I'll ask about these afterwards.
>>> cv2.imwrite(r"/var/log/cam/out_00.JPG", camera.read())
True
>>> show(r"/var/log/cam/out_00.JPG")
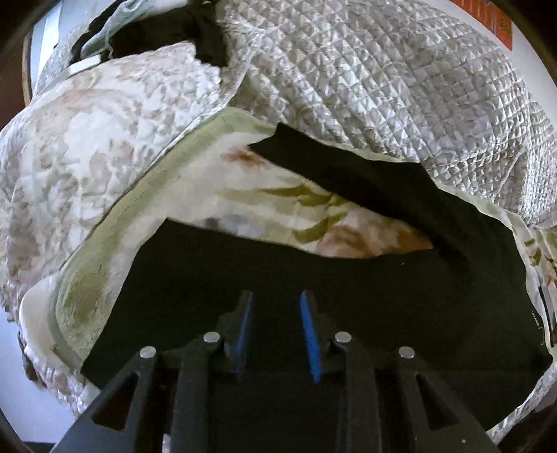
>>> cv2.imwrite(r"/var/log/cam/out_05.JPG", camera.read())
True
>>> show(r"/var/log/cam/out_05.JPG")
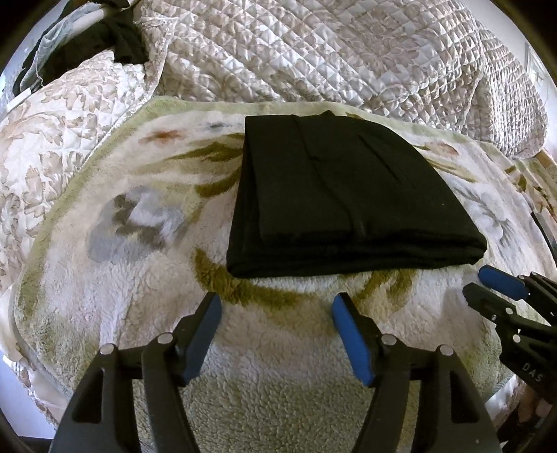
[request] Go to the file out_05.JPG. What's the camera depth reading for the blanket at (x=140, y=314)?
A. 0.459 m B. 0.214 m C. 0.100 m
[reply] C
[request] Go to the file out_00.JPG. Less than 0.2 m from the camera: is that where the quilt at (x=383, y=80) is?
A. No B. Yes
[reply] A
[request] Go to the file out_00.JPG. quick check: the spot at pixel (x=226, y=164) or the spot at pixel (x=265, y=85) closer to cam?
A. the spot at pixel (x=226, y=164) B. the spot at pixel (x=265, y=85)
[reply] A
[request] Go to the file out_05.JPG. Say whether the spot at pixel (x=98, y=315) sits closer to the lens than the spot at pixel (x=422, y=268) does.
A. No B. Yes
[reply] B
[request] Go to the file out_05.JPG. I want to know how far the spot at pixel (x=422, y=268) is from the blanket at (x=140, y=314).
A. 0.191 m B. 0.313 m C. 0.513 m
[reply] A
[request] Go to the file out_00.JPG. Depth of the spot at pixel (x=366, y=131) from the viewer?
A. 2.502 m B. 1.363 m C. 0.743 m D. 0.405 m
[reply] D
